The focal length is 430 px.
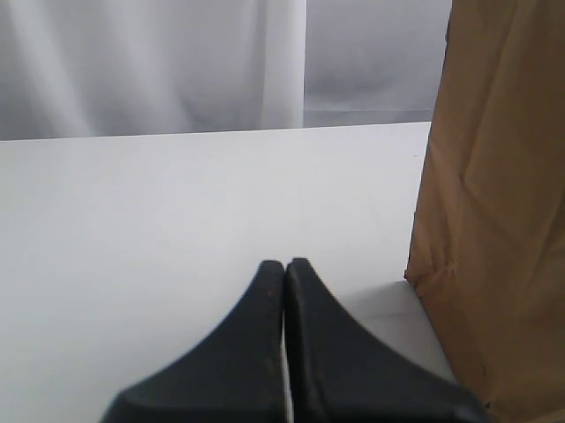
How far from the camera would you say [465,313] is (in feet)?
0.93

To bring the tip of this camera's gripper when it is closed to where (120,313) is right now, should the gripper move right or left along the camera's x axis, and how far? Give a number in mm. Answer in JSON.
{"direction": "left", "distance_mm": 133}

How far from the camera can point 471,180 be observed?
0.838 feet

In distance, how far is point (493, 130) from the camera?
23.2 centimetres

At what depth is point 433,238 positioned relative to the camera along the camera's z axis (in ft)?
1.04

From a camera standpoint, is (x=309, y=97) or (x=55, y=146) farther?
(x=309, y=97)

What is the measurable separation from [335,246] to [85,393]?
0.24 m

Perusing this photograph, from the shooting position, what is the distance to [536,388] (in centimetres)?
22.8

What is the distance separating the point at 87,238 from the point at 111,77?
0.30 m

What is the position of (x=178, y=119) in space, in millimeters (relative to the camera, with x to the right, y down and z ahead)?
(-162, -115, 690)

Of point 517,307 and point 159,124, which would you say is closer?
point 517,307

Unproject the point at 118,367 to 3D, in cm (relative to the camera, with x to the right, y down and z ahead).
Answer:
(-11.6, 12.6, 31.4)

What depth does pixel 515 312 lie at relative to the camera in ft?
0.76

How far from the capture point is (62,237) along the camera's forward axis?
44.5 cm

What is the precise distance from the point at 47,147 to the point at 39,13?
180mm

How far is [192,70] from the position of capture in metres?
0.65

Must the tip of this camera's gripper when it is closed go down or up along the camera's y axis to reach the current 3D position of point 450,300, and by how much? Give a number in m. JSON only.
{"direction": "down", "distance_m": 0.042}

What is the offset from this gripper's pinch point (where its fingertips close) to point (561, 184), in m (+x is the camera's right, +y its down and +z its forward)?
(0.118, -0.035, 0.068)

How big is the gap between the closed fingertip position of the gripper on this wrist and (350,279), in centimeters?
27.2

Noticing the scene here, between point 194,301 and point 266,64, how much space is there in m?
0.40

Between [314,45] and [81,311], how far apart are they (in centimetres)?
49.0

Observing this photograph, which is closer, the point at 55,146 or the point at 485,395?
the point at 485,395

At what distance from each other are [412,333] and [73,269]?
0.992 ft

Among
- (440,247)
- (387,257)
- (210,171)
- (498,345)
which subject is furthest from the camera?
(210,171)

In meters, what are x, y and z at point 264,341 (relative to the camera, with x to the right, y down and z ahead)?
(-0.003, 0.026, 0.075)

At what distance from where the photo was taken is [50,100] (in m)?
0.65

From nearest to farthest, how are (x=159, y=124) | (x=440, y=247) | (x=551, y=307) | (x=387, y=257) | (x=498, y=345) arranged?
(x=551, y=307) < (x=498, y=345) < (x=440, y=247) < (x=387, y=257) < (x=159, y=124)
